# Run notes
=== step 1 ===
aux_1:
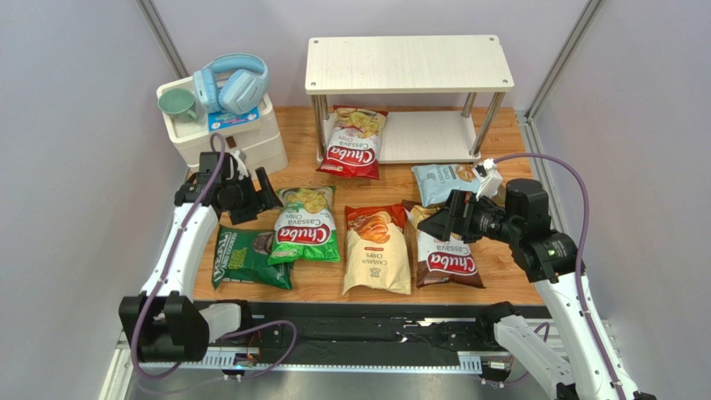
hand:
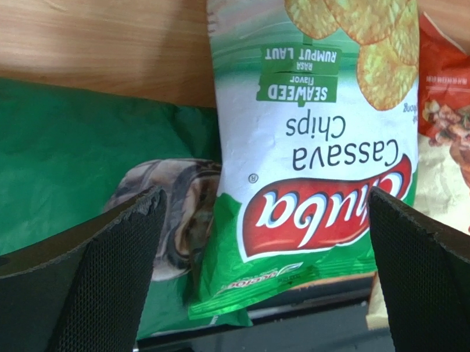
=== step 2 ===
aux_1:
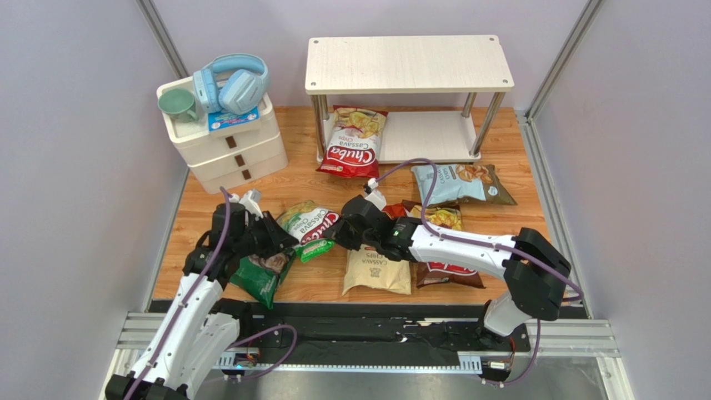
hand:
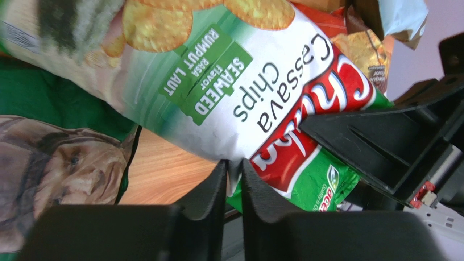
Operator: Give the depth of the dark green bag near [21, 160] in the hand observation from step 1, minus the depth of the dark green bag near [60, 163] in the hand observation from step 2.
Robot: 2.2 in
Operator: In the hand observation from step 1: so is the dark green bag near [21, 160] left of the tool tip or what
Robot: yes
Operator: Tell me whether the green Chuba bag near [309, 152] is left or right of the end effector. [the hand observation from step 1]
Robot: right
